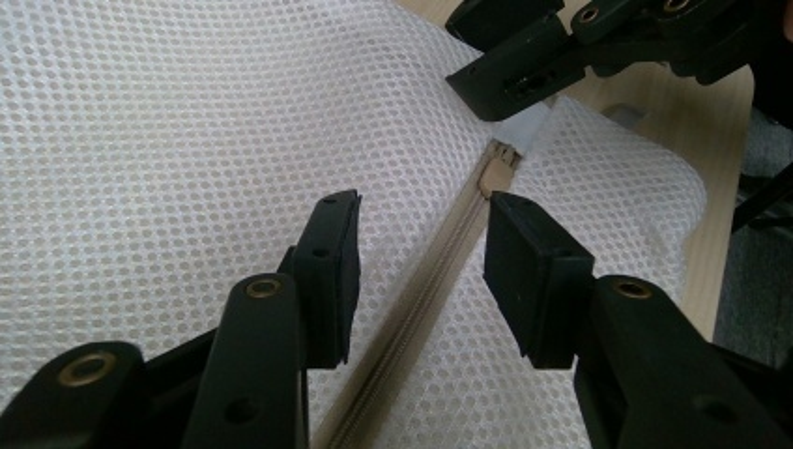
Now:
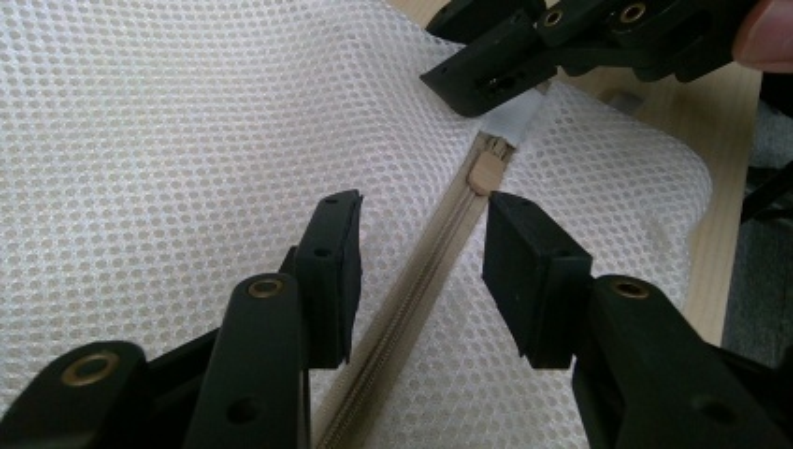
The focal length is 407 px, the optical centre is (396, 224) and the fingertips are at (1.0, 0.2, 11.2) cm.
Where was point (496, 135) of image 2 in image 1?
[506, 143]
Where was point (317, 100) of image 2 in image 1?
[336, 102]
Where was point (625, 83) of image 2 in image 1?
[628, 98]
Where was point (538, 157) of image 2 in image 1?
[543, 166]
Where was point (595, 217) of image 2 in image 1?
[596, 223]
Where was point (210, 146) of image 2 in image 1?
[224, 150]
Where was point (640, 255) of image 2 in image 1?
[638, 259]
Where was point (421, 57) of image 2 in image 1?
[445, 60]
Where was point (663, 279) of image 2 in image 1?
[659, 282]
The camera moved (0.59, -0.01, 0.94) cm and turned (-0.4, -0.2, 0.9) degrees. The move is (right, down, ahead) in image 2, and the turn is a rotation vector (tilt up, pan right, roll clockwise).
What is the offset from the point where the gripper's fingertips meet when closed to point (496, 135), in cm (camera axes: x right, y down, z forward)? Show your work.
Match in image 1: (506, 143)
Lens distortion: small
With the camera's turn undone = (506, 143) rotated by (0.4, 0.2, -0.9) degrees = (506, 138)
Parallax in x = 506 - 496 = 10 px
Pixels from centre = 506 - 396 = 110 px
Depth = (focal length × move right - pixels from centre × move ahead) / parallax = (407 × 0.59 - 110 × 0.94) / 10 = (240.13 - 103.4) / 10 = 136.73 / 10 = 13.7 cm
Right of the camera = (x - centre x) × depth / focal length = (496 - 396) × 13.7 / 407 = 3.4 cm
Down from the camera = (y - centre y) × depth / focal length = (135 - 224) × 13.7 / 407 = -3.0 cm
Offset = (right, down, depth) - fingertips = (3.4, -3.0, 13.7) - (1.0, 0.2, 11.2) = (2.4, -3.2, 2.5) cm
Between the fingers? no
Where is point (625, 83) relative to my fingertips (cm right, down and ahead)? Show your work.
Match in image 1: (628, 98)
Lens distortion: small
With the camera's turn undone = (628, 98) rotated by (0.4, 0.2, -0.9) degrees = (628, 91)
Parallax in y = 91 - 83 = 8 px, too small to triangulate
Estimated depth ≈ 17.6 cm
Right of the camera = (x - centre x) × depth / focal length = (625 - 396) × 17.6 / 407 = 9.9 cm
Down from the camera = (y - centre y) × depth / focal length = (83 - 224) × 17.6 / 407 = -6.1 cm
Offset = (right, down, depth) - fingertips = (9.9, -6.1, 17.6) - (1.0, 0.2, 11.2) = (8.9, -6.3, 6.4) cm
Between the fingers? no
